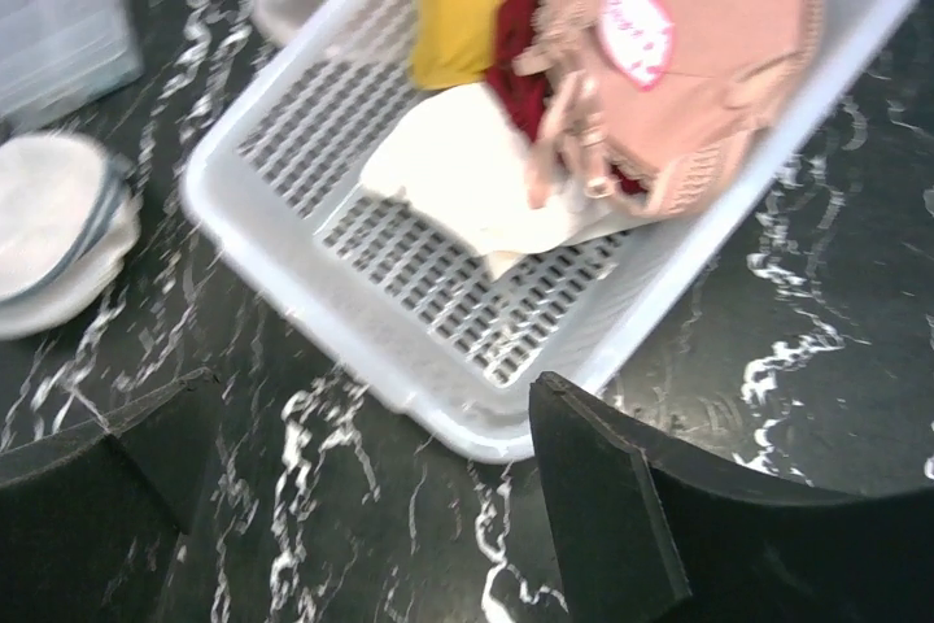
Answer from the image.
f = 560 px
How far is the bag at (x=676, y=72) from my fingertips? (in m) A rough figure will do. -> About 0.28 m.
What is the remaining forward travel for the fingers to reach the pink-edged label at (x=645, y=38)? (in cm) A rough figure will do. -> About 24 cm.
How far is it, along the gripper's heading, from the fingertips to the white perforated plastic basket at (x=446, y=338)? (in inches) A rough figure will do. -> About 6 in.
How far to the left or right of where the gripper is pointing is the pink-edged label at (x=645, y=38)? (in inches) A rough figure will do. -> Right 6 in.
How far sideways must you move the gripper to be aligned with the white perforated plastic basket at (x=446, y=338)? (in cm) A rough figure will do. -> Right 4 cm.
